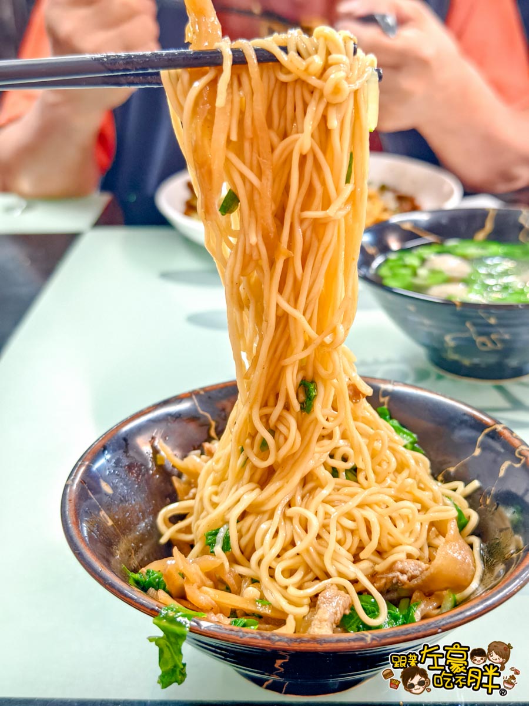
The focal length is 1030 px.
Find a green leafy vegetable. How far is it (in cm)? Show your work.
Pixel: (172, 642)
Edges: (165, 688), (176, 606)
Size in the image = √((176 − 165)² + (688 − 606)²) = 83 px
True size ≈ 2.5 cm
Depth = focal length × true size ÷ size in the image = 1030 × 2.5 ÷ 83 = 31.0 cm
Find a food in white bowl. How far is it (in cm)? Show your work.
Pixel: (381, 199)
Edges: (157, 205), (459, 182)
Size in the image = √((459 − 157)² + (205 − 182)²) = 303 px
True size ≈ 22.2 cm
Depth = focal length × true size ÷ size in the image = 1030 × 22.2 ÷ 303 = 75.5 cm
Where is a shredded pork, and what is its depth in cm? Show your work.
Pixel: (399, 575)
Edges: (374, 586), (427, 564)
Size in the image = √((427 − 374)² + (586 − 564)²) = 57 px
True size ≈ 1.9 cm
Depth = focal length × true size ÷ size in the image = 1030 × 1.9 ÷ 57 = 34.3 cm
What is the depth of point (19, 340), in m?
0.577
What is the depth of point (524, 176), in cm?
95.7
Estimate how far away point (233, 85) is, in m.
0.322
